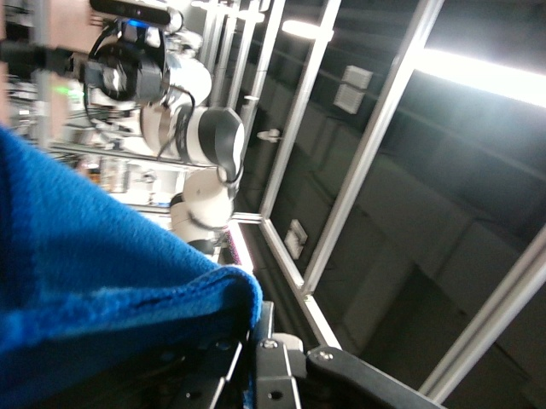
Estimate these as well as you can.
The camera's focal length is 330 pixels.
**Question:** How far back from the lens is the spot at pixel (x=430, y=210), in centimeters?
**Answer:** About 259.5cm.

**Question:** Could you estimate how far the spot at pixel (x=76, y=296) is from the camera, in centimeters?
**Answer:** About 10.6cm.

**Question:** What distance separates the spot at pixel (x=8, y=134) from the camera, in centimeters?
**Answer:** About 11.7cm.

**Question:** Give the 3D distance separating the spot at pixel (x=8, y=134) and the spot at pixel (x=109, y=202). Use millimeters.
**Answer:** About 41mm.

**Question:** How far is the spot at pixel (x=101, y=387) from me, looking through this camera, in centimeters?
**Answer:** About 9.6cm.

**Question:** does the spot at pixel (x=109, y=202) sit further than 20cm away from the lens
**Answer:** No.

